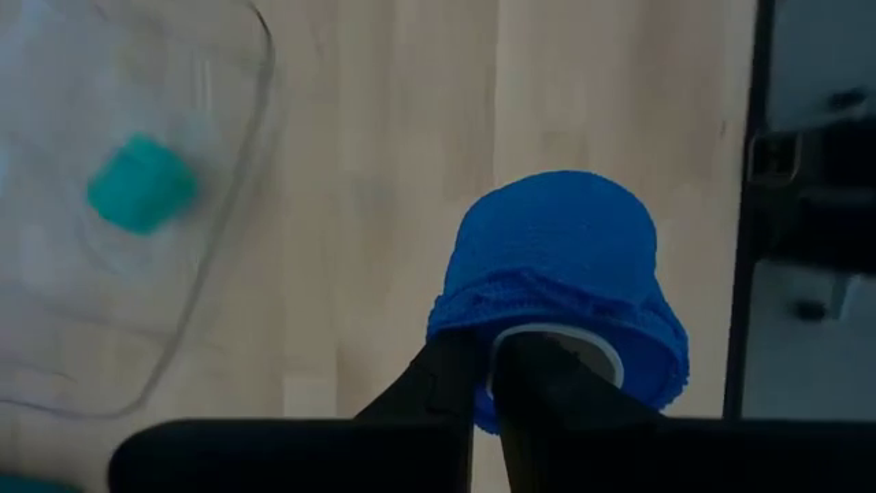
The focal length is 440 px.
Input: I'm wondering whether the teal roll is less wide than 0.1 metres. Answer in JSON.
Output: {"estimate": true}
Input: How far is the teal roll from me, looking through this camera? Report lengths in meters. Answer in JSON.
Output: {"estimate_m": 0.291}
